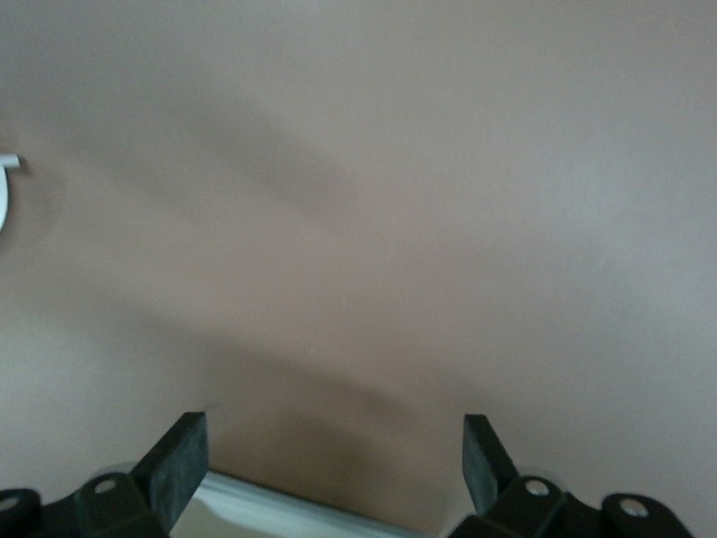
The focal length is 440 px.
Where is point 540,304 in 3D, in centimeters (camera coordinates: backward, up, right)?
(-35.2, -2.5, 14.5)

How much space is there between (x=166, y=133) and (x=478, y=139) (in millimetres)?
237

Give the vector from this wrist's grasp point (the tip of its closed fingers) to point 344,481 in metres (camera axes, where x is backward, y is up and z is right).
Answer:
(-0.276, -0.149, -0.008)

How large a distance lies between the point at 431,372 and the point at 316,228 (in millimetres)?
162

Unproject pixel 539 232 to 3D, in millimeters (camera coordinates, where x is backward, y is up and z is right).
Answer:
(-332, 32, 136)

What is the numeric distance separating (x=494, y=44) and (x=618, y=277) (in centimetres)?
19.9

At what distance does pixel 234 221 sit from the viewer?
1.160ft

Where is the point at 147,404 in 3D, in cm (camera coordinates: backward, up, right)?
(-43.0, -13.0, -21.4)

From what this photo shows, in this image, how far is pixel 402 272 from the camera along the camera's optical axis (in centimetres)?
35.5

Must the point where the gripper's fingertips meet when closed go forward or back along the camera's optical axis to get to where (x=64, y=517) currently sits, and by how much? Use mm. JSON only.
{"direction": "back", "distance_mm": 64}

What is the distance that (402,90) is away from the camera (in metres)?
0.31

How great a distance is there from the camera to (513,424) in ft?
1.30

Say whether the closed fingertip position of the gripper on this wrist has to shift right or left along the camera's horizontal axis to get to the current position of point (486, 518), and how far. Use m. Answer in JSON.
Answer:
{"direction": "right", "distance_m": 0.036}

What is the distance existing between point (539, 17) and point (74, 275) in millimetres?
425

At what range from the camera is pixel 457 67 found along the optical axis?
0.30 m

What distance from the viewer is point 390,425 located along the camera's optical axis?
1.343 ft

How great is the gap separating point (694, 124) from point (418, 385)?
0.936ft

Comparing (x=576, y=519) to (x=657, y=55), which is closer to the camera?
(x=576, y=519)

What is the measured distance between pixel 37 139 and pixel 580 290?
452mm

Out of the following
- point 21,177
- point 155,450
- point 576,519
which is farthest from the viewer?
point 21,177

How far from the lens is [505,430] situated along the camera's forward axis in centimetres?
39.9

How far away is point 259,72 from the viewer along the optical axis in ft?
1.02

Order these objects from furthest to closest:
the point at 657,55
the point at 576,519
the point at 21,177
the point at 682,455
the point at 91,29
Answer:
the point at 682,455 → the point at 21,177 → the point at 91,29 → the point at 657,55 → the point at 576,519

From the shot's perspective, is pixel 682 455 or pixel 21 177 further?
pixel 682 455

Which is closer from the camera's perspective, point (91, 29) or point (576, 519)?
point (576, 519)

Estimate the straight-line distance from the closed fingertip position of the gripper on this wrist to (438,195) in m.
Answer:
0.22

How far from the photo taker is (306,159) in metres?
0.33
